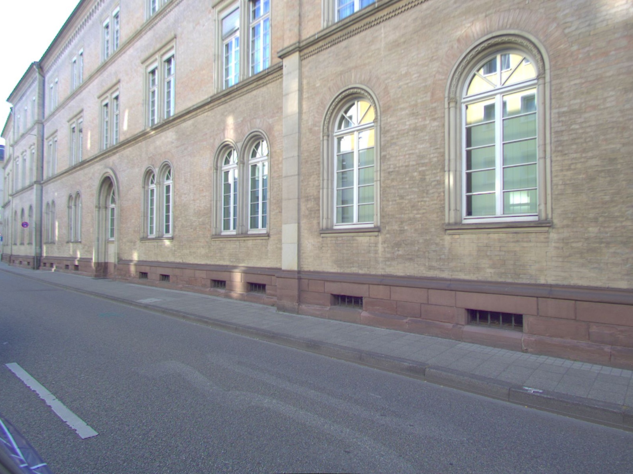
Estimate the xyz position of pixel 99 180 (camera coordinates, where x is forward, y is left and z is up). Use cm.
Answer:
(1926, 1058, 268)

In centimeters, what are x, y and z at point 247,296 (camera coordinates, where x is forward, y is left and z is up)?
(1053, 183, -153)

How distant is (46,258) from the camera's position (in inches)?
1046

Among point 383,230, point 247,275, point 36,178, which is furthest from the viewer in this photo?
point 36,178

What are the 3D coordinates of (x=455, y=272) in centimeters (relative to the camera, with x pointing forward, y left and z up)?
(633, -223, -56)

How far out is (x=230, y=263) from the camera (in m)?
11.4

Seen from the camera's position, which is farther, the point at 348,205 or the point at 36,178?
the point at 36,178

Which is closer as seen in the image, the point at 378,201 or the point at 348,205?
the point at 378,201

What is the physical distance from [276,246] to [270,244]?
24 centimetres

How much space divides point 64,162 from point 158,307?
61.2 ft

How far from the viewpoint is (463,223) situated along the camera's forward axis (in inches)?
246

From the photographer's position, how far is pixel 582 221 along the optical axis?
203 inches

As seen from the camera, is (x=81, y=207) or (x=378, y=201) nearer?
(x=378, y=201)

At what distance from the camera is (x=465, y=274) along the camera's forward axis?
6227mm

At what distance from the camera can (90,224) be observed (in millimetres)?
20330

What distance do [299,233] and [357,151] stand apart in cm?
216

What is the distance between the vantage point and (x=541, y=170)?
18.4 feet

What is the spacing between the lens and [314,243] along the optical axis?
337 inches

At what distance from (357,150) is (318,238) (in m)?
1.97

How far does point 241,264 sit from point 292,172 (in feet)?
10.8

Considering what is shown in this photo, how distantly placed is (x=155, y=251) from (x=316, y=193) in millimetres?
8820

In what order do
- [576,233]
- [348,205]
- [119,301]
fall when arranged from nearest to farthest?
[576,233] → [348,205] → [119,301]

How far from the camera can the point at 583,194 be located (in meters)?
5.14
